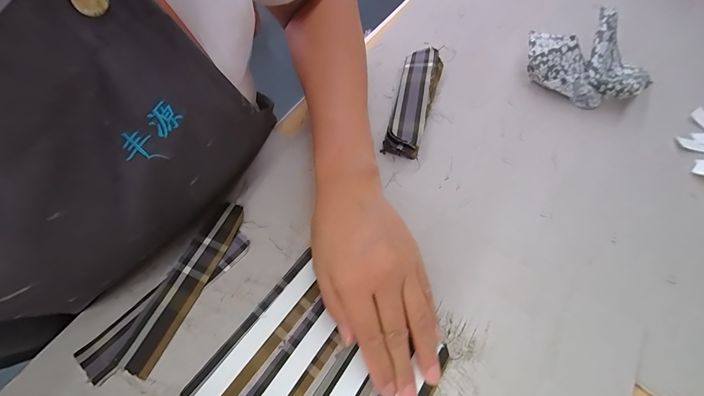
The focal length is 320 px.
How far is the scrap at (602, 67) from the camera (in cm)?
36.0
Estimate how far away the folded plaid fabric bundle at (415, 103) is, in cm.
35.0
